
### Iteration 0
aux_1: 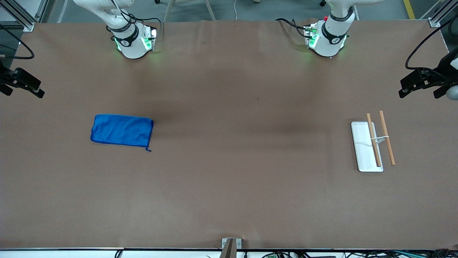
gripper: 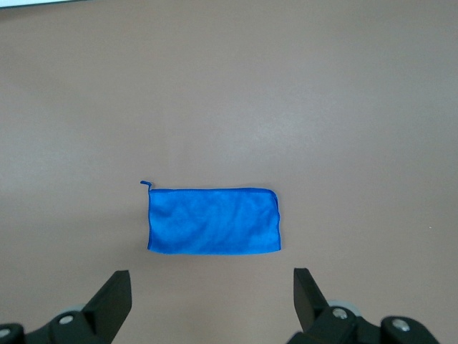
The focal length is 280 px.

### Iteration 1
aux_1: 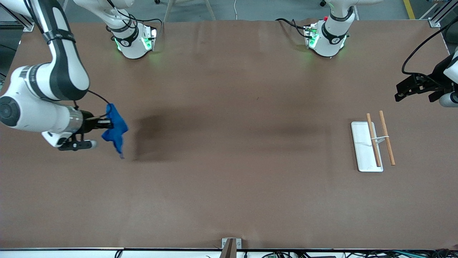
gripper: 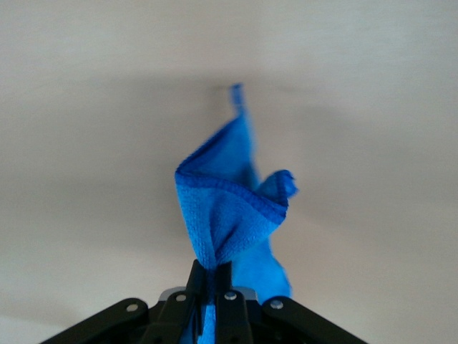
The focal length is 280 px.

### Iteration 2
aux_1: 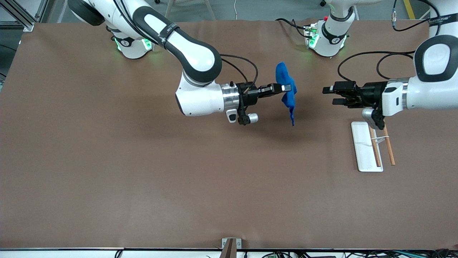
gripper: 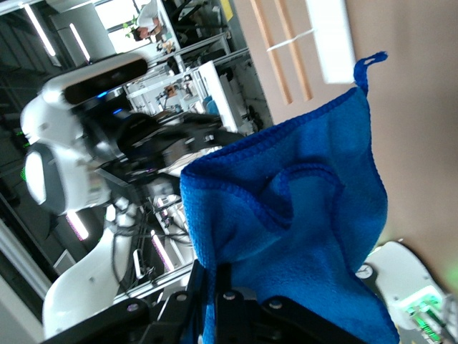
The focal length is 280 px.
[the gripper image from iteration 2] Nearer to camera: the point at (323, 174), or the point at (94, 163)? The point at (323, 174).
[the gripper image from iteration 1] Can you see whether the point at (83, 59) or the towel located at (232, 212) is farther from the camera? I think the point at (83, 59).
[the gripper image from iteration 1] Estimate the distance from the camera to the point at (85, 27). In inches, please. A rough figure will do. The depth is 13 inches.
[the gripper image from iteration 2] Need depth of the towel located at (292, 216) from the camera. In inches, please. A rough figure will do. Estimated at 6 inches.
